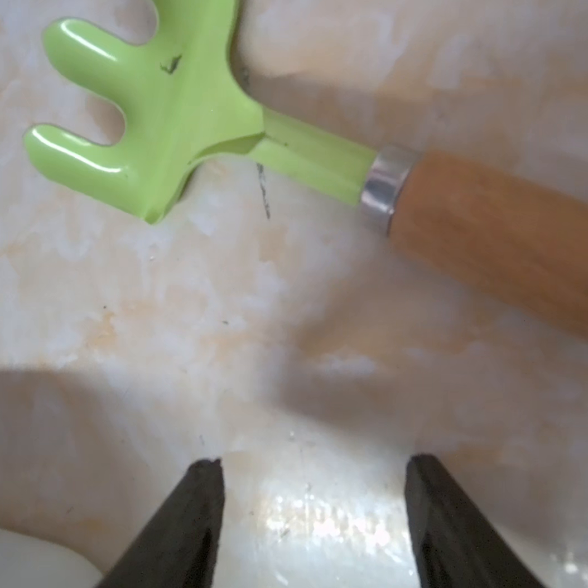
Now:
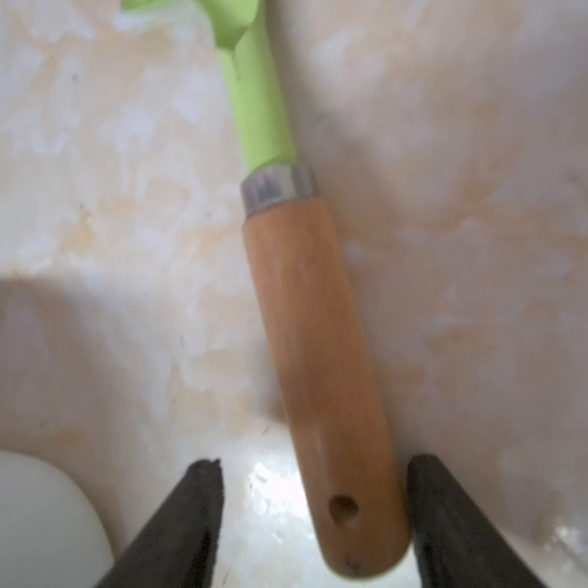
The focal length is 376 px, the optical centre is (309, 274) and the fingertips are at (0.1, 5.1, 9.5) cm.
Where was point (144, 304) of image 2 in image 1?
[165, 403]
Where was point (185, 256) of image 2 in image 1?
[203, 360]
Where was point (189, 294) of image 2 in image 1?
[208, 396]
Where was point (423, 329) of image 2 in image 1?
[436, 445]
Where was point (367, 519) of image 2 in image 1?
out of view
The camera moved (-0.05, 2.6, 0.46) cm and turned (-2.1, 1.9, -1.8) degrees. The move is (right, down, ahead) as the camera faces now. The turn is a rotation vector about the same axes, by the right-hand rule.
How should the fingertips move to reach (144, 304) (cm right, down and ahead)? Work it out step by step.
Same point in image 1: (165, 403)
Lens distortion: small, but non-square pixels can throw off triangulation
Depth ≈ 12.6 cm
Right of the camera = (x - centre x) × depth / focal length = (144 - 309) × 12.6 / 376 = -5.5 cm
Down from the camera = (y - centre y) × depth / focal length = (304 - 274) × 12.6 / 376 = 1.0 cm
Offset = (right, down, depth) - fingertips = (-5.5, 1.0, 12.6) - (0.1, 5.1, 9.5) = (-5.6, -4.1, 3.1) cm
Between the fingers? no
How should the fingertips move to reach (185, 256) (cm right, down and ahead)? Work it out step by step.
Same point in image 1: (203, 360)
Lens distortion: small, but non-square pixels can throw off triangulation
Depth ≈ 11.9 cm
Right of the camera = (x - centre x) × depth / focal length = (185 - 309) × 11.9 / 376 = -3.9 cm
Down from the camera = (y - centre y) × depth / focal length = (256 - 274) × 11.9 / 376 = -0.6 cm
Offset = (right, down, depth) - fingertips = (-3.9, -0.6, 11.9) - (0.1, 5.1, 9.5) = (-4.0, -5.7, 2.4) cm
Between the fingers? no
